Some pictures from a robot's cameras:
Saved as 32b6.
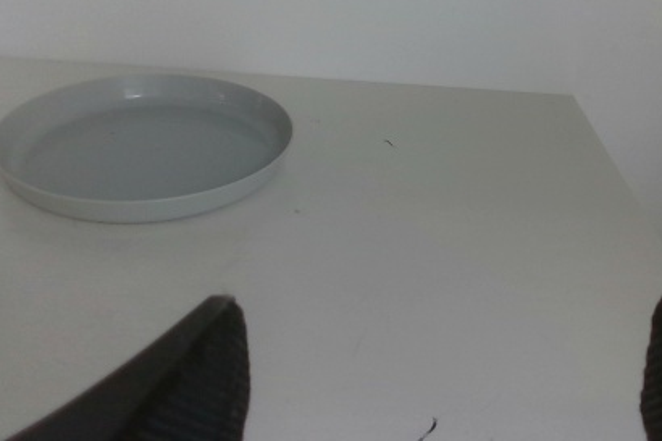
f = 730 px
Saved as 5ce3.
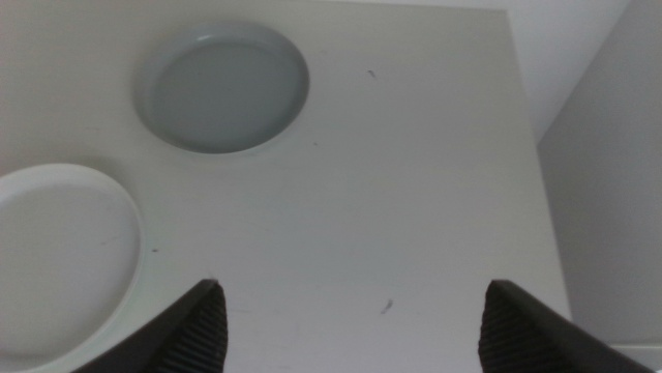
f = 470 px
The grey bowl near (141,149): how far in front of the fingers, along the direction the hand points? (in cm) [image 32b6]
36.6cm
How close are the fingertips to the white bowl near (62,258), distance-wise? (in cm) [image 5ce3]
38.6cm
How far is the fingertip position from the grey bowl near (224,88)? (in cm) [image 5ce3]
45.0cm
